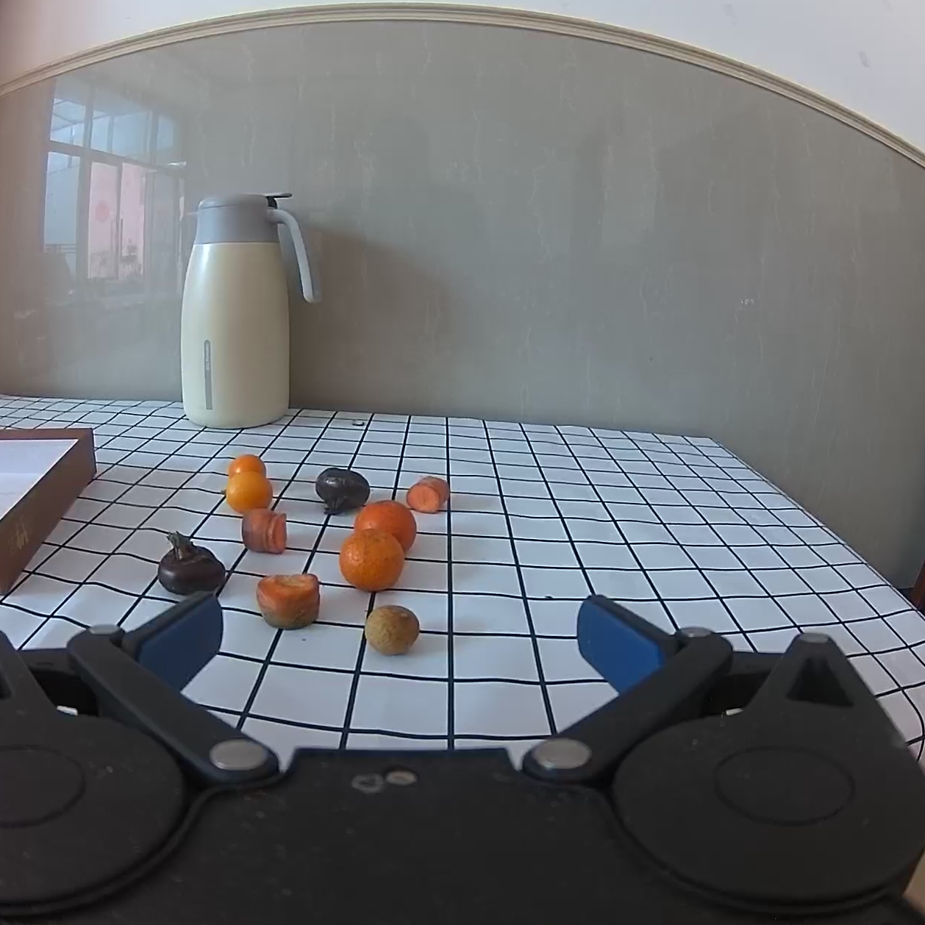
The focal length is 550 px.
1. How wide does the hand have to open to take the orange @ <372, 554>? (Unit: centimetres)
Roughly 3.9 centimetres.
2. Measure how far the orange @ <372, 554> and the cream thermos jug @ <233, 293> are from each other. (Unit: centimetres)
38.4 centimetres
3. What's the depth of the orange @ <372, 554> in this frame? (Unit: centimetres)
Its depth is about 32.4 centimetres.
